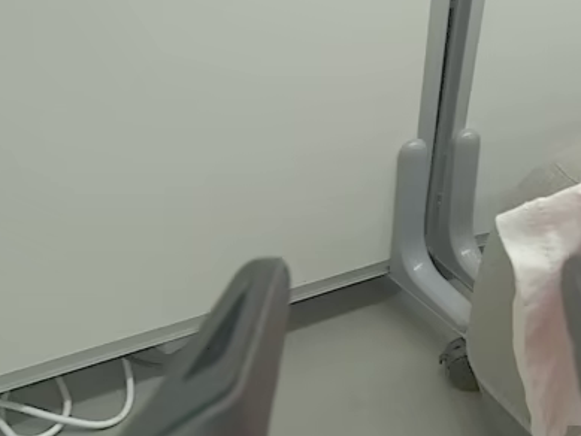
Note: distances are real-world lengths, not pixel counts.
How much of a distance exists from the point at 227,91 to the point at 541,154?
45.7 cm

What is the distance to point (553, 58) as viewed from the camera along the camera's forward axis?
34.26 inches

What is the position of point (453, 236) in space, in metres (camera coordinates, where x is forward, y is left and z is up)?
(0.920, -0.210, -0.025)

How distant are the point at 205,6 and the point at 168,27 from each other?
3.7 cm

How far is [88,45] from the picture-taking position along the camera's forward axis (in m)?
0.642

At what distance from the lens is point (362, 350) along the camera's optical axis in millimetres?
880

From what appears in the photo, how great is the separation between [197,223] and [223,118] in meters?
0.112

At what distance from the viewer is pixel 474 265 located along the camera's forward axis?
908 millimetres

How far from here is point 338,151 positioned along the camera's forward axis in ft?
2.625

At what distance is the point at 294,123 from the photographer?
29.85 inches

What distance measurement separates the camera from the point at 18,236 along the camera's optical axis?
0.695m

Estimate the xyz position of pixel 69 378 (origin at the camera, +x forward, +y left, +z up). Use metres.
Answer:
(0.854, 0.234, -0.176)

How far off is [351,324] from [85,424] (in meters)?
0.321

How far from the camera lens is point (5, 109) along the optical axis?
2.097 ft

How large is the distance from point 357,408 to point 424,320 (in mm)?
181

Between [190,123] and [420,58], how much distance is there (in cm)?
25.9

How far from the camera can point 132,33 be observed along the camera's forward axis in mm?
652

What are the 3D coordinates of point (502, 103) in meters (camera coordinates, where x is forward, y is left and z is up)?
(0.874, -0.262, 0.143)
